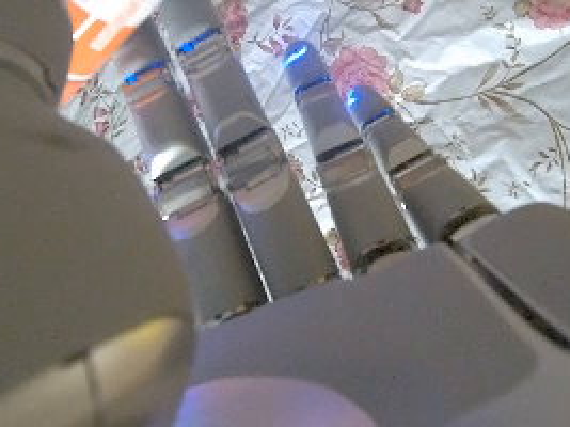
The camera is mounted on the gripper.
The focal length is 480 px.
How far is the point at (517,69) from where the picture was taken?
approximately 18.3 in
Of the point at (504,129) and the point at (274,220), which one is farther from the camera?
the point at (504,129)
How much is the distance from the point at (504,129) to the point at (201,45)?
approximately 16.3 in
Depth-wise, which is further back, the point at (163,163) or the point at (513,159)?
the point at (513,159)
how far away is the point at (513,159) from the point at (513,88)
approximately 2.6 in
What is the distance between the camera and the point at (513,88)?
approximately 18.4 in
